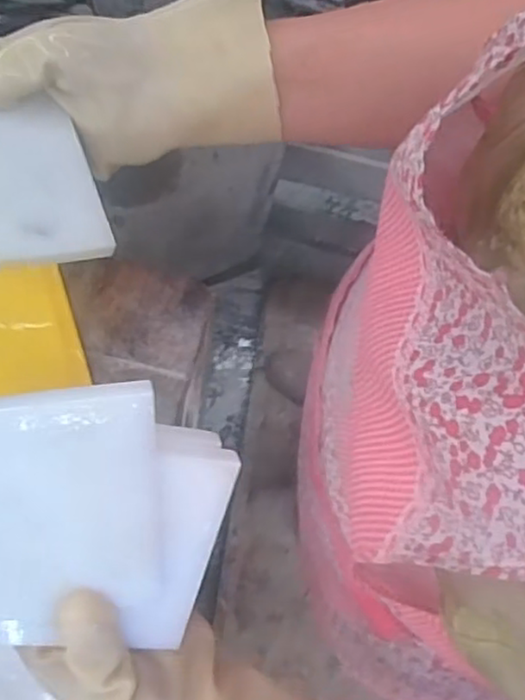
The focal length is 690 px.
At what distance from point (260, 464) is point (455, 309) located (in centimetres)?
94.9

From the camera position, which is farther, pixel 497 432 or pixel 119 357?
pixel 119 357

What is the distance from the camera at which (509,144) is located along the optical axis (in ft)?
0.70

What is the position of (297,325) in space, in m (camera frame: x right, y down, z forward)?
(0.063, -0.045, 1.250)

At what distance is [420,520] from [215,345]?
1.05 meters

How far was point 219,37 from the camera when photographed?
0.31m

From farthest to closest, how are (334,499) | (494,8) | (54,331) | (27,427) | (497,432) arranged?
(54,331) → (334,499) → (494,8) → (27,427) → (497,432)

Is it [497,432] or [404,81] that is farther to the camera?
[404,81]

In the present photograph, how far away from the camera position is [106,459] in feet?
0.82

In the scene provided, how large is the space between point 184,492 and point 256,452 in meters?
0.91

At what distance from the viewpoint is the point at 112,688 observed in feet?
0.92

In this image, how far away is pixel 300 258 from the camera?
1.33m

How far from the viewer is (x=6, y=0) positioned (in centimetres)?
135.2

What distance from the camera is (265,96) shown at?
321 millimetres

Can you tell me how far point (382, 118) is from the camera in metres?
0.33

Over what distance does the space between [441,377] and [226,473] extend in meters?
0.10

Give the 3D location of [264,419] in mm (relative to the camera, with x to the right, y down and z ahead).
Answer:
(2, 121, 1209)

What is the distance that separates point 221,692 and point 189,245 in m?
0.84

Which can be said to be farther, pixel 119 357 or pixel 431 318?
pixel 119 357

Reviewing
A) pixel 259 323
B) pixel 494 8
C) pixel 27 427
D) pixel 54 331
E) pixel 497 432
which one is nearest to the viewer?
pixel 497 432

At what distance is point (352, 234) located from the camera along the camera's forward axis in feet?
3.94

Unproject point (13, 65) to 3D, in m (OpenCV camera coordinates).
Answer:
(-0.112, -0.128, 0.296)

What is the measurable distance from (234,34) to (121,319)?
0.20 meters
